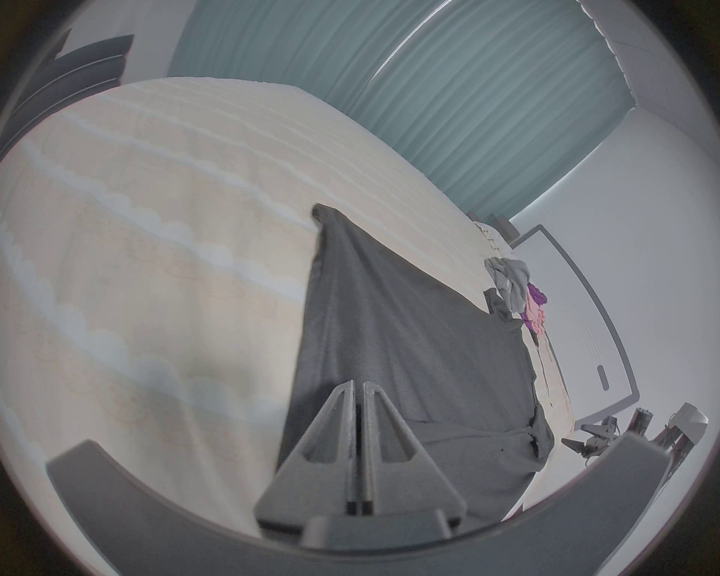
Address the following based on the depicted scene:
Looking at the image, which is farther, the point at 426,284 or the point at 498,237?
the point at 498,237

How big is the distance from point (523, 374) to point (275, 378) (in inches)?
18.59

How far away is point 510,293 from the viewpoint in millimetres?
544

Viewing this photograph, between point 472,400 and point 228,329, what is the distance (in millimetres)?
230

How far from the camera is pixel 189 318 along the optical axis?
0.261 feet

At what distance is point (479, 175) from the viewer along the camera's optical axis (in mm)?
1363

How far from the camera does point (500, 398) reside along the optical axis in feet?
0.68

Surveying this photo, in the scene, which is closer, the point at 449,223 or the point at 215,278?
the point at 215,278

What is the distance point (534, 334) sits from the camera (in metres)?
0.65

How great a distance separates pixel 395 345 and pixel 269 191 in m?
0.18

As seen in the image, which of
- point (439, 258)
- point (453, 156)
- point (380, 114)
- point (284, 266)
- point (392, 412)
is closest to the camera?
point (392, 412)

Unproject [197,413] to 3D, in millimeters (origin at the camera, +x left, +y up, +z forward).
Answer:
(72, -56, 61)

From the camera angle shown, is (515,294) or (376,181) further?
(515,294)

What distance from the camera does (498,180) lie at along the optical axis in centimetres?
136.0

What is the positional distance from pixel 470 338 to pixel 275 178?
0.31 metres

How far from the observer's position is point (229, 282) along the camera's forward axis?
0.339ft

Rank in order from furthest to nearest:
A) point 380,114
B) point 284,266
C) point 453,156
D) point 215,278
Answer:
1. point 453,156
2. point 380,114
3. point 284,266
4. point 215,278

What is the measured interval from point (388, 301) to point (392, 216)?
0.18 metres

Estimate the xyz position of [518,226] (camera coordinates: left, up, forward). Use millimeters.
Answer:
(-1544, 597, 1505)

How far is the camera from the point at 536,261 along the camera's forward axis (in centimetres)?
121.1

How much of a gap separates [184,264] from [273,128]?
29.9 cm

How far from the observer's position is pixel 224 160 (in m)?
0.15

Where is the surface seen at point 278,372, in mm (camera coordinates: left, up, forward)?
(44, -46, 96)
